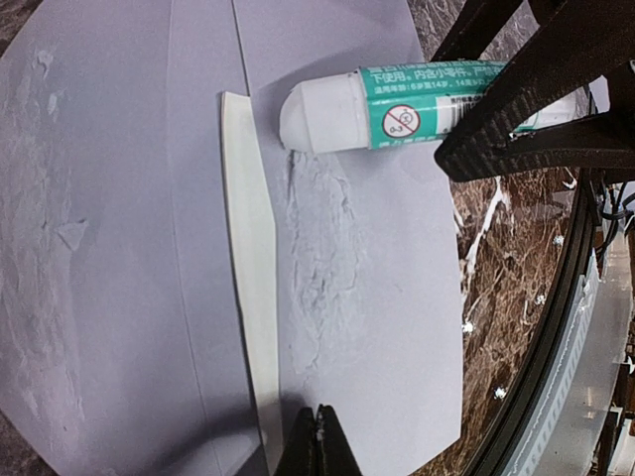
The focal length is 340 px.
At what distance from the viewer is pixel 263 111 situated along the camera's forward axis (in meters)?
0.094

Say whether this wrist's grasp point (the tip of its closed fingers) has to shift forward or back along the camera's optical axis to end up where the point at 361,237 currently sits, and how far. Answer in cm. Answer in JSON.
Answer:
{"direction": "forward", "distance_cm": 1.8}

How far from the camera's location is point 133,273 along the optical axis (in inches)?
2.90

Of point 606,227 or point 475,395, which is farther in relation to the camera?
point 606,227

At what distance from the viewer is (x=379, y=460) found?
0.110 metres

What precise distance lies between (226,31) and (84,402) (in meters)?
0.111

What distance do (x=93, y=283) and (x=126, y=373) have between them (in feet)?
0.076

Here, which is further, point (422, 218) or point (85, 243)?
point (422, 218)

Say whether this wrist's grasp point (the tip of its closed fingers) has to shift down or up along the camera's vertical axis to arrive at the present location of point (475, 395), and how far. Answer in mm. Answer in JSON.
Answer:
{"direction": "down", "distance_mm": 24}

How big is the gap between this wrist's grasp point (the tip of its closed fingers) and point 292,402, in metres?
0.009

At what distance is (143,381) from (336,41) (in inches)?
4.95

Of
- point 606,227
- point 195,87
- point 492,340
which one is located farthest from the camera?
point 606,227

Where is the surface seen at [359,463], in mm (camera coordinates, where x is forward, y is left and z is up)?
(105, -19, -82)

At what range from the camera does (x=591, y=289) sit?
0.268 m

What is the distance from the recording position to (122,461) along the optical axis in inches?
2.62

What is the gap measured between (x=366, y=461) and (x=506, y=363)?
4.25 inches

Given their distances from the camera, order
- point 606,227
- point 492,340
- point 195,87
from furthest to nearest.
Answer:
1. point 606,227
2. point 492,340
3. point 195,87

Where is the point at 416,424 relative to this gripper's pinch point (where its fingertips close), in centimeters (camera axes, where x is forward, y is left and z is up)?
(2.9, -4.2, -2.2)

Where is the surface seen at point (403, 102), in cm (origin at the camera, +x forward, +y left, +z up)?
(7.8, -2.4, 3.4)

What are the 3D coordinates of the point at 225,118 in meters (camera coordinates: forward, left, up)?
(0.087, 0.023, 0.033)

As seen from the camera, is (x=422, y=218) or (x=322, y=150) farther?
(x=422, y=218)

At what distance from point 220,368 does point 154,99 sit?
0.073 meters

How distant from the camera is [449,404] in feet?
0.437

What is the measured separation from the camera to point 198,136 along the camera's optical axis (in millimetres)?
84

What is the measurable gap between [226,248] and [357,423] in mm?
75

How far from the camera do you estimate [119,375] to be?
0.227 feet

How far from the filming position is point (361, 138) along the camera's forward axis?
0.280 ft
